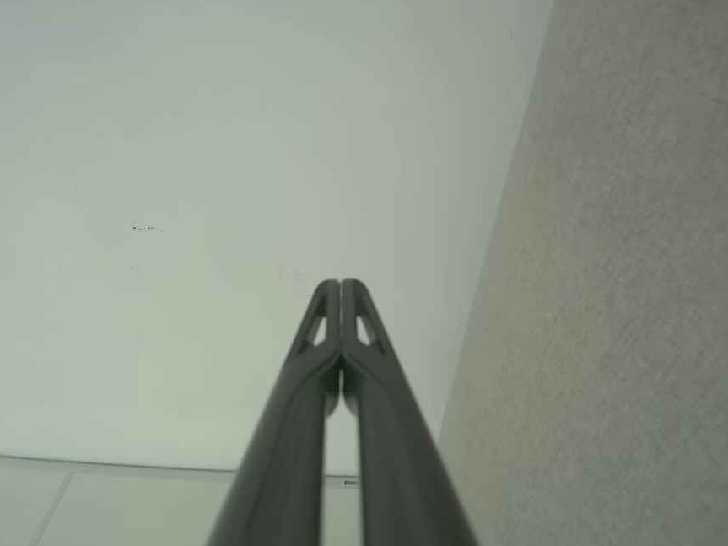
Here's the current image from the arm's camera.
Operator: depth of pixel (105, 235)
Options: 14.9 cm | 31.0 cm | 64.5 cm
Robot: 64.5 cm
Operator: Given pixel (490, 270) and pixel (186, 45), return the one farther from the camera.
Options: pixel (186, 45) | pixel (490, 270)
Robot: pixel (186, 45)
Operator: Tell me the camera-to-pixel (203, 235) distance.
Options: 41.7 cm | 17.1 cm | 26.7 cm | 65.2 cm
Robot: 65.2 cm
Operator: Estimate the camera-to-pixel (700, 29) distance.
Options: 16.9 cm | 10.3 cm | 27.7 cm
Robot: 16.9 cm
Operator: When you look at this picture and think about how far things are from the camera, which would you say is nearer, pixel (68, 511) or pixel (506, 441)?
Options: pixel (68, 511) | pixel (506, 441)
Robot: pixel (506, 441)
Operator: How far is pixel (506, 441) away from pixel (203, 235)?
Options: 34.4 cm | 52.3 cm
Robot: 52.3 cm
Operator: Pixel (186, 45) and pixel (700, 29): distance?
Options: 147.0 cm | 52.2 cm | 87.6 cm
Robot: 52.2 cm
